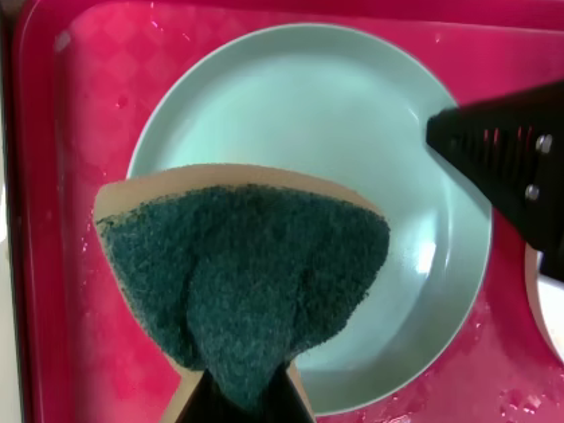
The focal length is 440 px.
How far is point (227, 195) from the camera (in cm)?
7.3
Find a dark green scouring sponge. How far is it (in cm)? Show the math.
Position in the image: (245, 261)
Endpoints: (156, 341), (300, 191)
Apparent span = sqrt((300 - 156)**2 + (341 - 191)**2) = 208 px
Real span ~ 3.7 cm
Distance = focal length * real span / apparent span = 440 * 3.7 / 208 = 7.8 cm
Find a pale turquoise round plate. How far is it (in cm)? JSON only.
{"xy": [308, 100], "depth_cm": 21.6}
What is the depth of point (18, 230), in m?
0.19
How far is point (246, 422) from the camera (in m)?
0.08
